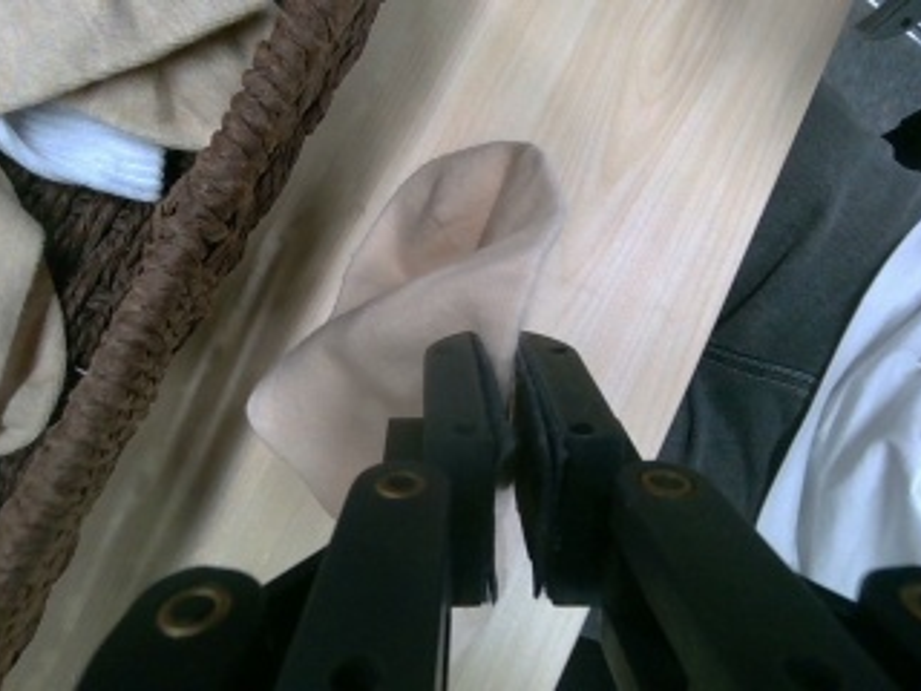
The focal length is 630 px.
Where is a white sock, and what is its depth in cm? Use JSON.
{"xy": [64, 145], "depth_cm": 17.5}
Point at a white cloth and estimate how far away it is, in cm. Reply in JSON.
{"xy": [910, 476], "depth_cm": 29.0}
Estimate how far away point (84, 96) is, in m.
0.169
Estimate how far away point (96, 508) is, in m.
0.192
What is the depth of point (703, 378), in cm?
36.2
